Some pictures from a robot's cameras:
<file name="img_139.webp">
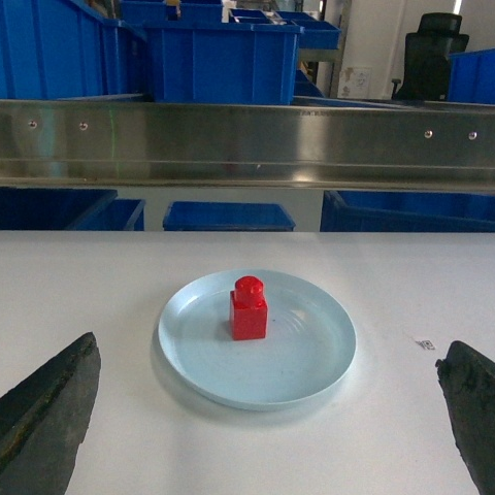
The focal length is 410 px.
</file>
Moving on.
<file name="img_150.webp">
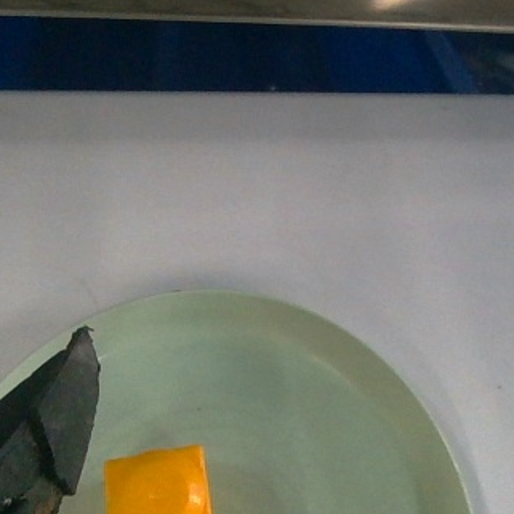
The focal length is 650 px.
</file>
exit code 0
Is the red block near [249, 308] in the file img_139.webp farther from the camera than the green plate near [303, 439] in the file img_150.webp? Yes.
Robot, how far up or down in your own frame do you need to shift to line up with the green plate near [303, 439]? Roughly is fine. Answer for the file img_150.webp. Down by 12 centimetres.
